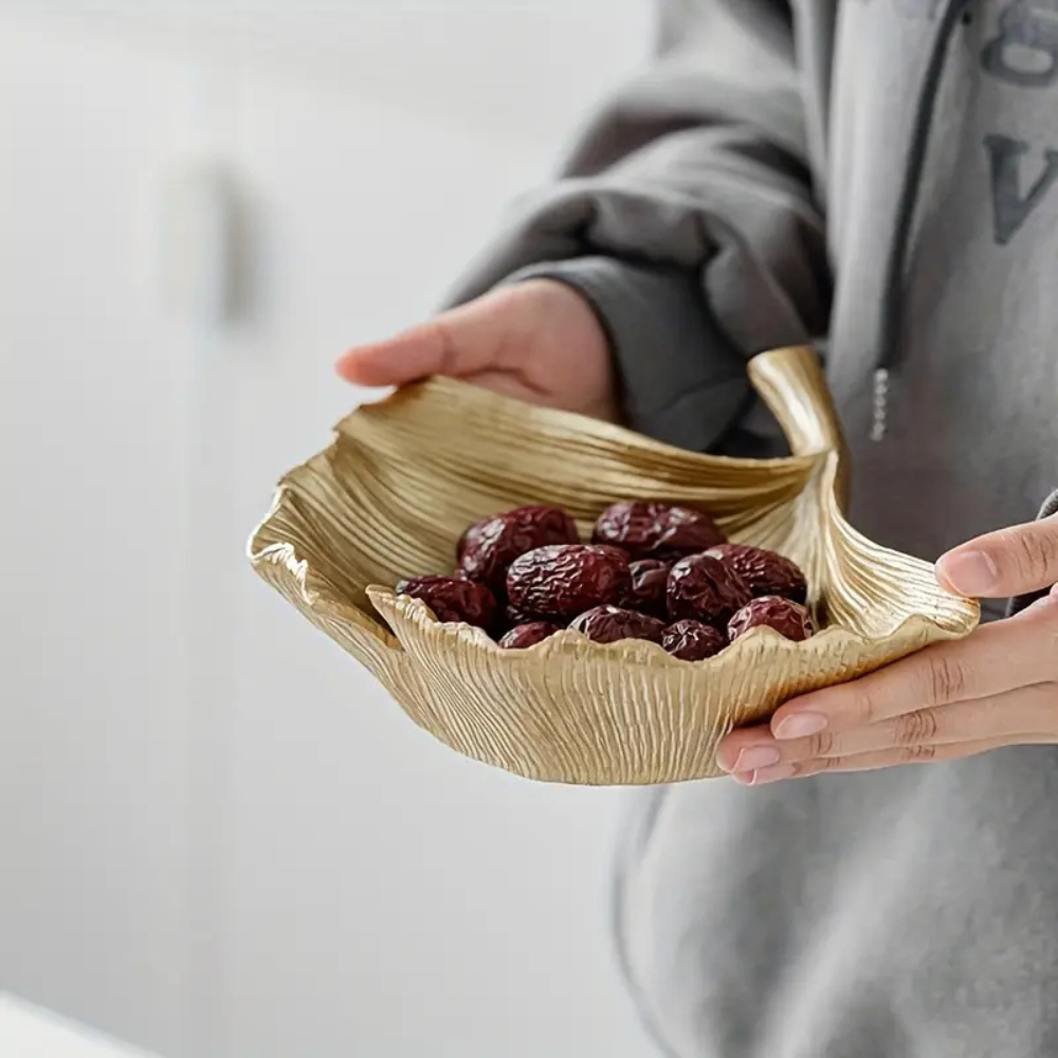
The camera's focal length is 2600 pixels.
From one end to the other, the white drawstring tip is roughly twenty-nine millimetres.
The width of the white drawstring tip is six millimetres.
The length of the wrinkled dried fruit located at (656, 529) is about forty-eight millimetres.
